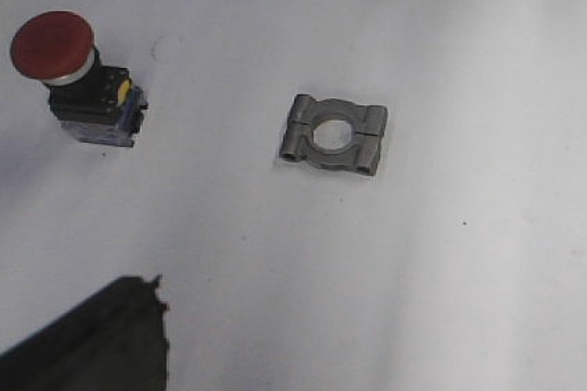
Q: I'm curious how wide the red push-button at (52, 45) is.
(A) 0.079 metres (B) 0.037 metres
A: (B) 0.037 metres
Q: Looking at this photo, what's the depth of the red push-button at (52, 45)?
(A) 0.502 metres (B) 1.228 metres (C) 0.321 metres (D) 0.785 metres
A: (C) 0.321 metres
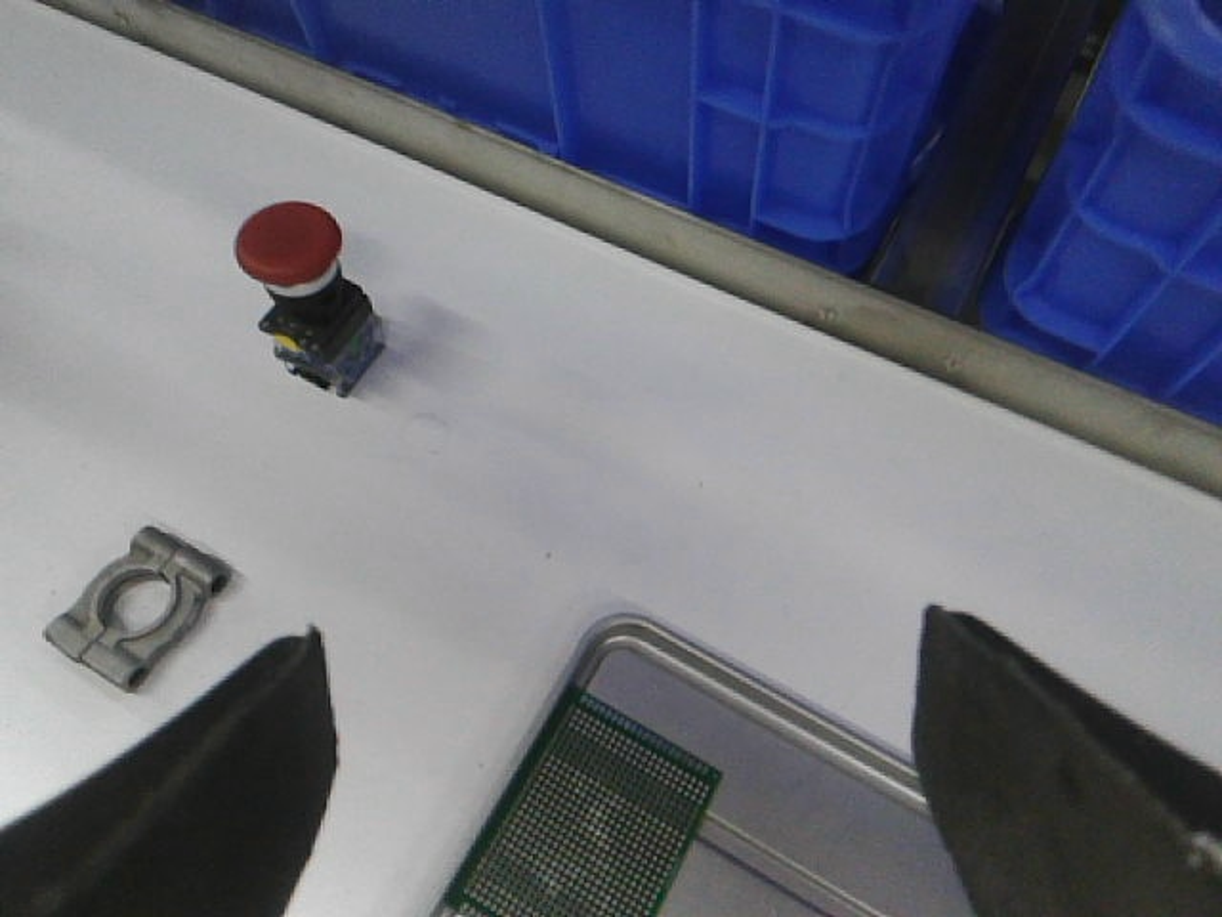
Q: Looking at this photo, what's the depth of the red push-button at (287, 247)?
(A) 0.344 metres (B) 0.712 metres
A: (A) 0.344 metres
